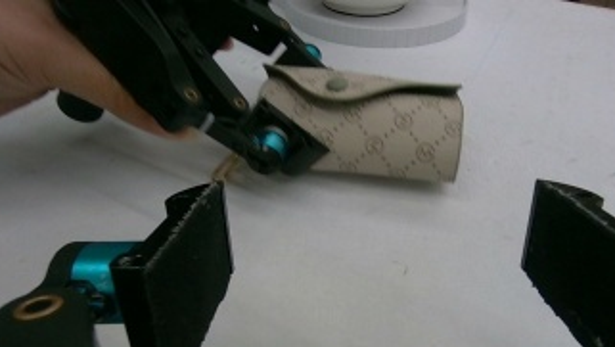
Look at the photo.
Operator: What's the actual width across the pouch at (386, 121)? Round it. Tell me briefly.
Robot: Just about 0.05 meters.
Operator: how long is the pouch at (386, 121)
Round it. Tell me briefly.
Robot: About 0.09 meters, I think.
